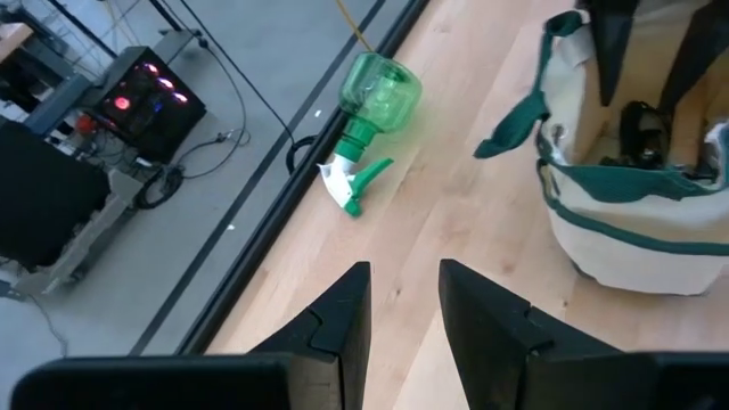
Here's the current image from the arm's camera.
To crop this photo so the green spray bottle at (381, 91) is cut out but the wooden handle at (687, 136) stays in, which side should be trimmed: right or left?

left

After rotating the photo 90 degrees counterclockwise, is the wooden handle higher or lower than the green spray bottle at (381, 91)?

higher

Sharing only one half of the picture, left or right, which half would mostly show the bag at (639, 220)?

right

